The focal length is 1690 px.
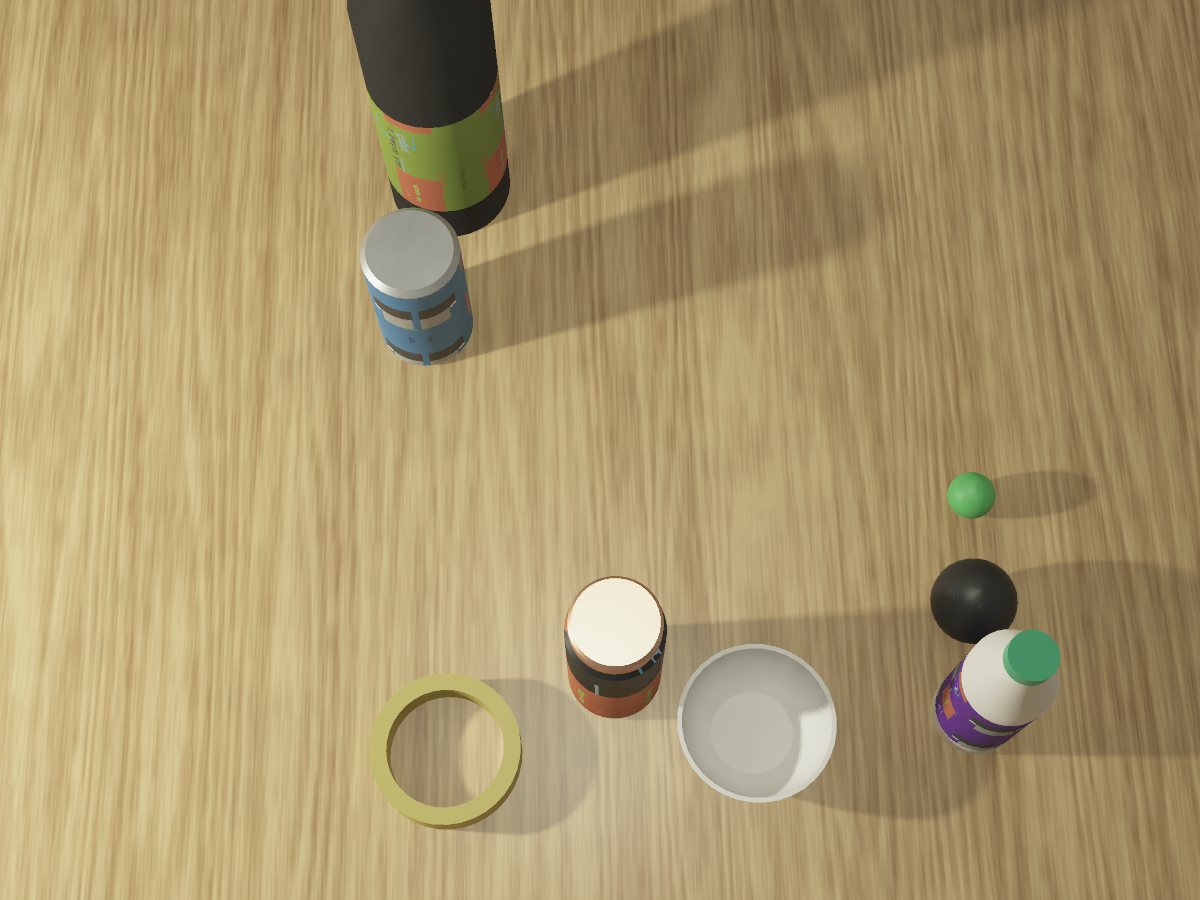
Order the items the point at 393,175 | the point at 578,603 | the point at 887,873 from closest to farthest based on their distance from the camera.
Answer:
1. the point at 578,603
2. the point at 887,873
3. the point at 393,175

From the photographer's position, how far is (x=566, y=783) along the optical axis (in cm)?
111.1

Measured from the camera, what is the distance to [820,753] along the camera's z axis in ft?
3.567

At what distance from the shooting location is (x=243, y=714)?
112.7 cm

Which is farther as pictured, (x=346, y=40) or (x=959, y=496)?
(x=346, y=40)

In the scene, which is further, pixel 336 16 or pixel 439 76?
pixel 336 16

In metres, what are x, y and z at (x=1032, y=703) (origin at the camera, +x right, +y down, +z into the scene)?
(0.254, 0.149, 0.993)

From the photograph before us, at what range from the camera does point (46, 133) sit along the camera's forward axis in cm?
127.5

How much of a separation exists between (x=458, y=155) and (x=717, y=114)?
23.8 cm

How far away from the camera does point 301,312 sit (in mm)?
1225

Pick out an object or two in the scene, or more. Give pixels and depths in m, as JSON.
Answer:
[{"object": "ball", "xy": [973, 600], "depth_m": 1.094}]

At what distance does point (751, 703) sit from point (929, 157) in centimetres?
43.7

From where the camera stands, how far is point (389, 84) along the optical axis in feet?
3.475

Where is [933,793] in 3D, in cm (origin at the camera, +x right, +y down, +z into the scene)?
(21.8, 22.5, 110.8)

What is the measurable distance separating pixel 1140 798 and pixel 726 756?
27.1cm

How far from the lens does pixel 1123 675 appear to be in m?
1.134

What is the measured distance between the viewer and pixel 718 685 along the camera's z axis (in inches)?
44.00

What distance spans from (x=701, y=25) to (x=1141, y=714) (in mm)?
604
